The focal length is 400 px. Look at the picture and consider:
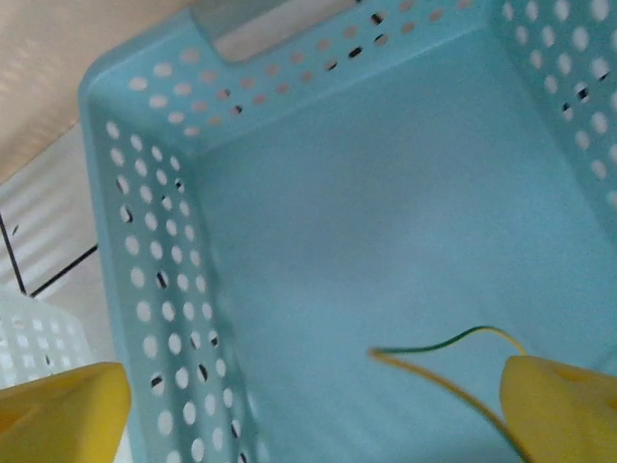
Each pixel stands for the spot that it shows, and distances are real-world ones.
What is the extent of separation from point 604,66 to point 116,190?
0.199m

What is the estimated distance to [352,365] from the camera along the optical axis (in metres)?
0.197

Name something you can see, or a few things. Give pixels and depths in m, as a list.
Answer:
- blue basket (163, 281): 0.185 m

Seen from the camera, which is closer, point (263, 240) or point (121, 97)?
point (121, 97)

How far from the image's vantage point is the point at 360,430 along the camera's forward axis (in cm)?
19.0

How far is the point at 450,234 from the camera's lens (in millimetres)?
197

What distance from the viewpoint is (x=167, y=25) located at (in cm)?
17.2

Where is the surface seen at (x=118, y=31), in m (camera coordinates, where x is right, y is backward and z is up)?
(-0.121, -0.248, 0.127)

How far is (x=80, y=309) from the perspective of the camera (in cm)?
25.5

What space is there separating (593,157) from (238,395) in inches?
7.73

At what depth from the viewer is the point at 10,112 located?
0.257 meters

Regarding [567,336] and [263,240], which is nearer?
[567,336]

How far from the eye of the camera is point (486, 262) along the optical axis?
19.0 centimetres

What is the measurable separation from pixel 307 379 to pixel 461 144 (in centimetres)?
14.4

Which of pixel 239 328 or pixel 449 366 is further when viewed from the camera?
pixel 239 328

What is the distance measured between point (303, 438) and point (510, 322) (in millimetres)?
114

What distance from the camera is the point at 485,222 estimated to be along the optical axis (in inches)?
7.65

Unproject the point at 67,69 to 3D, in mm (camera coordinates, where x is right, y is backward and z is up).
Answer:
(-155, -252, 104)
